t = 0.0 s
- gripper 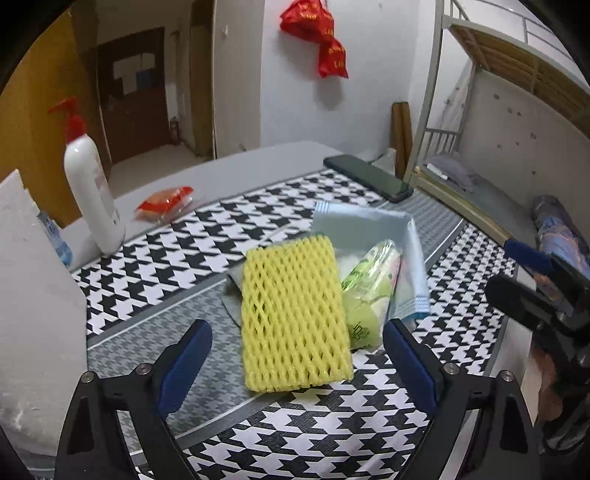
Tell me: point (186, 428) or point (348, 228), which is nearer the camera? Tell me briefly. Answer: Point (186, 428) is in front.
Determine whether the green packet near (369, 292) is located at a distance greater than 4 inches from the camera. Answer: Yes.
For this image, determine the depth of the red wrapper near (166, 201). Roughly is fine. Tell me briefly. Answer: It's about 10 inches away.
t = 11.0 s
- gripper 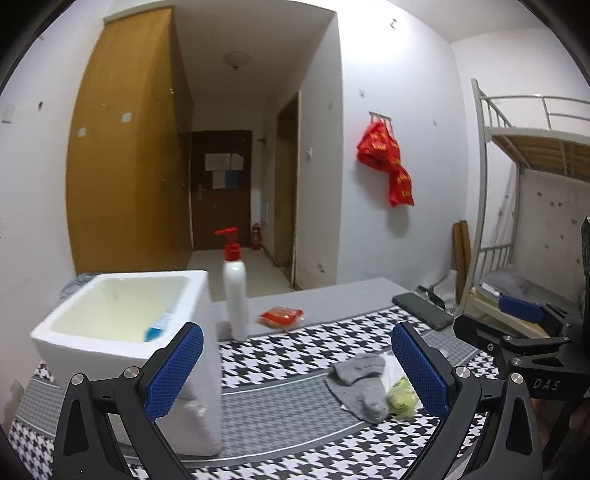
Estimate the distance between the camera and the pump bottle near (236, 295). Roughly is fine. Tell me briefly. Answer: It's about 14 inches away.
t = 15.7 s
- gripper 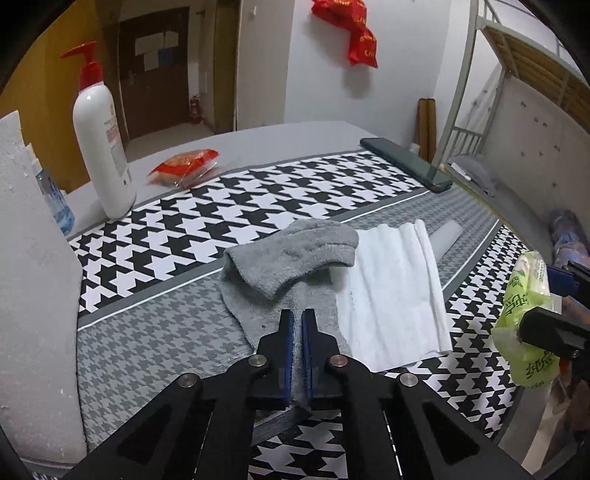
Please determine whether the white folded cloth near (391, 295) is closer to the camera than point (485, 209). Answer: Yes.
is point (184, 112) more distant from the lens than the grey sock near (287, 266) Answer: Yes.
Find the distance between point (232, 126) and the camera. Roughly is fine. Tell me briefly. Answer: Point (232, 126) sits about 89 inches away.
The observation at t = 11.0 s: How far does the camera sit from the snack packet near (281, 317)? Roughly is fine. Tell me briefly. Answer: It's 17 inches away.
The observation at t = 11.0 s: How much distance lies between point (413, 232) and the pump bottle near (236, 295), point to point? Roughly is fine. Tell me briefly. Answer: Just about 67 inches.
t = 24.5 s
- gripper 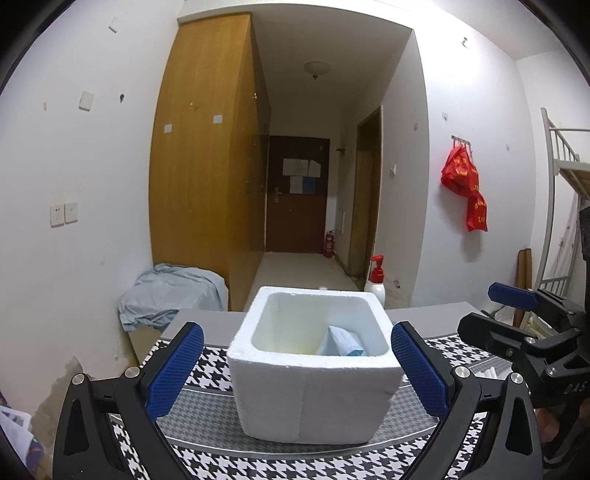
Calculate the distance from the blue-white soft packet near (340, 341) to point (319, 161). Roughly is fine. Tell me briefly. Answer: ~150 inches
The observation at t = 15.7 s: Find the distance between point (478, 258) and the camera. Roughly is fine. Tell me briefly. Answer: It's roughly 8 inches from the lens.
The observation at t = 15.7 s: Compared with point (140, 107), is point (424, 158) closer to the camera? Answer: Yes.
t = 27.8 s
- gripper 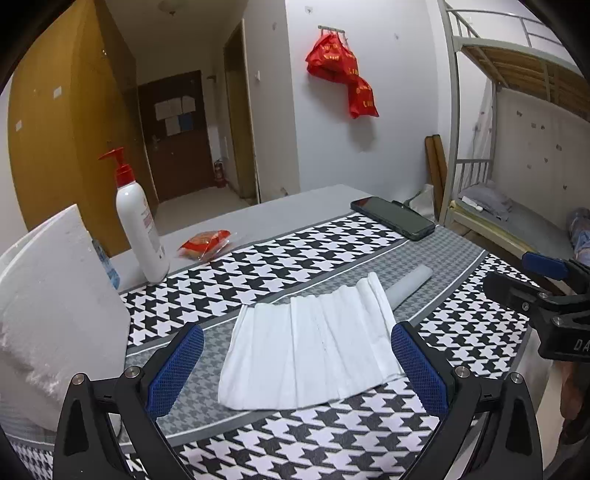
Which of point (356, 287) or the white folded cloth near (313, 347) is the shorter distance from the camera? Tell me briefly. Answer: Pretty sure it's the white folded cloth near (313, 347).
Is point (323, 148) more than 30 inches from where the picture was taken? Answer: Yes.
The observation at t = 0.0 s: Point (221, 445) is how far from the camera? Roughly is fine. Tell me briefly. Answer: Around 4 inches.
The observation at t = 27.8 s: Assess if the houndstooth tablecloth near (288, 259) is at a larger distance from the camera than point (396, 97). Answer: No.
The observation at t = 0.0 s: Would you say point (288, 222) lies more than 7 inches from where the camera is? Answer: Yes.
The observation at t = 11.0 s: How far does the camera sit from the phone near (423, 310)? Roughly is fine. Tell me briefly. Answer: Maybe 18 inches.
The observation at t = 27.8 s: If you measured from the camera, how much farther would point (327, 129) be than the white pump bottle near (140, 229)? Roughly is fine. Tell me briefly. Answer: 39 inches farther.
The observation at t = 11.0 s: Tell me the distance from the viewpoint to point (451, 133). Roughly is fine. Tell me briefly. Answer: Roughly 62 inches from the viewpoint.
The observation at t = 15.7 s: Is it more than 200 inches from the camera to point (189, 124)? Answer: No.
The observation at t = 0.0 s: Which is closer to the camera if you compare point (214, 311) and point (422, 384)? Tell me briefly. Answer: Point (422, 384) sits closer.
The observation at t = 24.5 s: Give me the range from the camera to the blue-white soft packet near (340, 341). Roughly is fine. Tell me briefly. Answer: Estimated at 11 inches.
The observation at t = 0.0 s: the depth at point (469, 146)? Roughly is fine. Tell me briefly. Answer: Roughly 56 inches from the viewpoint.
